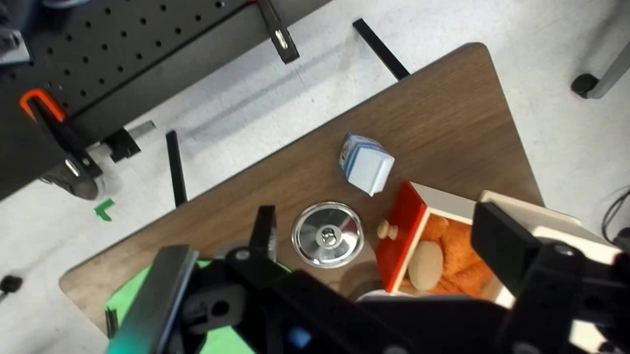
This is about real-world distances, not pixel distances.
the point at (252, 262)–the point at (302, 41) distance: 1.117 m
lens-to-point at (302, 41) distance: 1.128 m
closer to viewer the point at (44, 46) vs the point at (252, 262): The point at (252, 262)
